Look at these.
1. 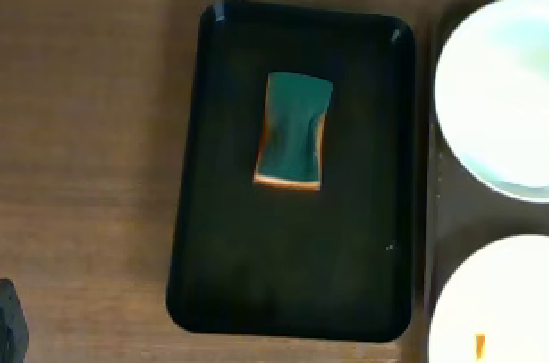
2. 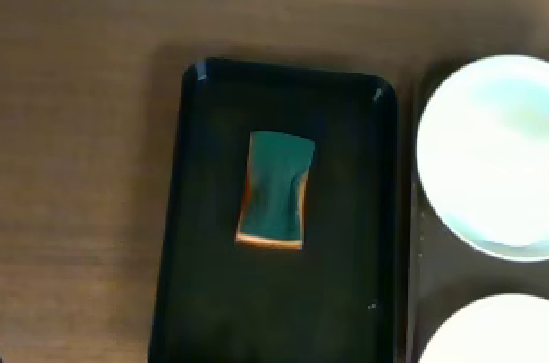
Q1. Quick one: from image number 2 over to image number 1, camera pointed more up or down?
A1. Down.

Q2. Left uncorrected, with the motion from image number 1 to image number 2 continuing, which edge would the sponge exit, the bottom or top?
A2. Bottom.

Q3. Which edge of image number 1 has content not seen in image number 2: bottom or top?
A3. Bottom.

